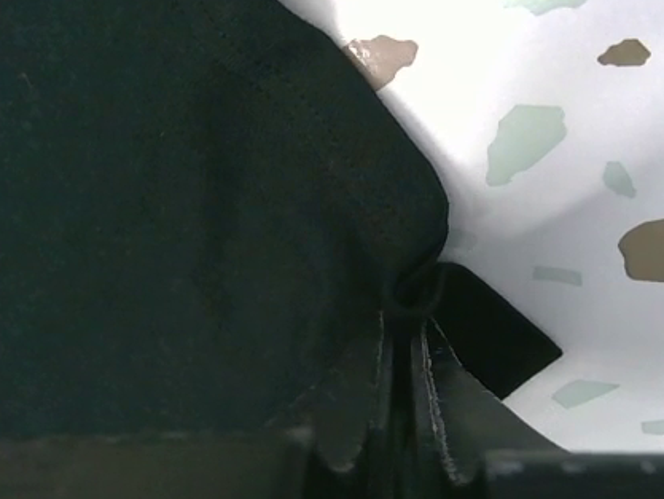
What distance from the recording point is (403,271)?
0.142 m

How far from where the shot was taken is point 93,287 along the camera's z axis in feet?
0.610

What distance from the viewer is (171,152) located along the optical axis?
6.24 inches

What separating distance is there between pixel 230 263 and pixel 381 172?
50mm

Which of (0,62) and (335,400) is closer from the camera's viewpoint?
(335,400)

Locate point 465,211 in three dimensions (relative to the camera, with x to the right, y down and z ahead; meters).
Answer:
(0.029, -0.008, 0.135)

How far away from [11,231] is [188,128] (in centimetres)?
7.1

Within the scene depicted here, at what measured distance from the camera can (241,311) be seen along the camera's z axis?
0.169 meters

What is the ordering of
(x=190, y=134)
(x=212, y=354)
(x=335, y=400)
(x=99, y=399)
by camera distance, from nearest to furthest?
(x=335, y=400) → (x=190, y=134) → (x=212, y=354) → (x=99, y=399)

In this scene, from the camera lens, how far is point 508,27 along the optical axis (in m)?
0.117

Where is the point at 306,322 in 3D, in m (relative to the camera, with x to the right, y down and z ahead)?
(-0.006, 0.019, 0.161)

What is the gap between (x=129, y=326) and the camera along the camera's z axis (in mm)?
186

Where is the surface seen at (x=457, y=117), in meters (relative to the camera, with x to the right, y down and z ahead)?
(0.026, -0.027, 0.128)

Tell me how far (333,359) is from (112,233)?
0.069 meters

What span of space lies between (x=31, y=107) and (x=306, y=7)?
0.081 m

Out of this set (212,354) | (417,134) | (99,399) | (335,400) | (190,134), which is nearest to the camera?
(335,400)

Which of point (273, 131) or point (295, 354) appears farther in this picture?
point (295, 354)

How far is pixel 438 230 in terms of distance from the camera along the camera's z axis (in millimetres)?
137

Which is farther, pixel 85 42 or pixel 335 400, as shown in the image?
pixel 85 42

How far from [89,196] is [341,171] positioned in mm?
74

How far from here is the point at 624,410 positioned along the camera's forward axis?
137 mm

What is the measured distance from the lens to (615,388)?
13.6cm

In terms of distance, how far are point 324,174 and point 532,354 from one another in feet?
0.207
